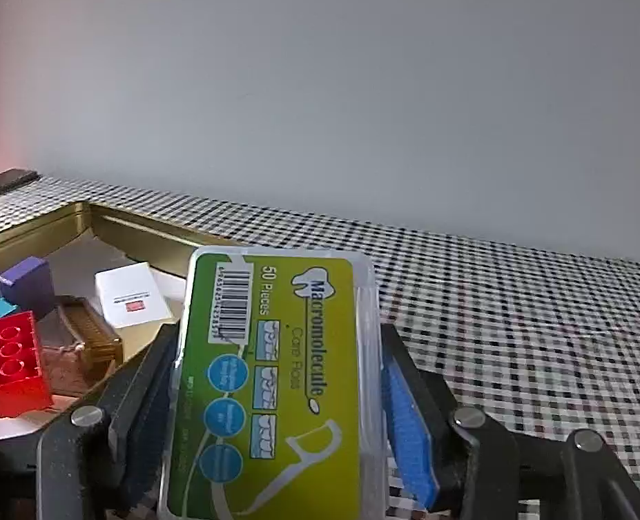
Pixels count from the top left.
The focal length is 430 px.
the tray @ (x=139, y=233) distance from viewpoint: 32.9 cm
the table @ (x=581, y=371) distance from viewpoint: 26.6 cm
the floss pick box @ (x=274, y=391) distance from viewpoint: 9.4 cm
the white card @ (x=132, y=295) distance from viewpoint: 25.2 cm
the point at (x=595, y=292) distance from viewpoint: 38.2 cm
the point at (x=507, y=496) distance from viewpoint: 5.8 cm
